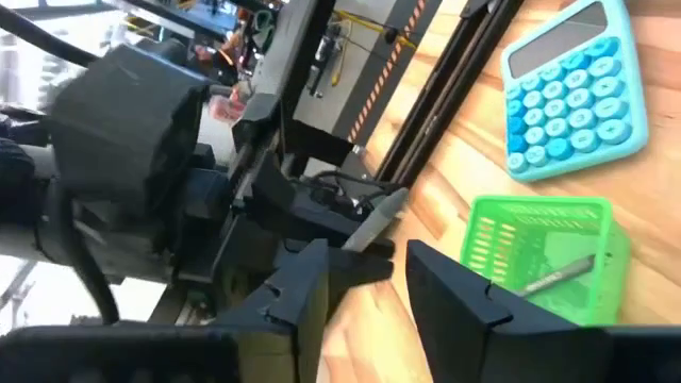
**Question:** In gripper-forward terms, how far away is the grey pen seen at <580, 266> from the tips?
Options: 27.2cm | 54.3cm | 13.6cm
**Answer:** 13.6cm

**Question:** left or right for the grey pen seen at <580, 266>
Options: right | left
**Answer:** right

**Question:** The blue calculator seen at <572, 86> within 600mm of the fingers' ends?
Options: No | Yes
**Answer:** Yes

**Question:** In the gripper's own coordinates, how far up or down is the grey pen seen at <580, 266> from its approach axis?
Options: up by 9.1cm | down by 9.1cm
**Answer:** down by 9.1cm

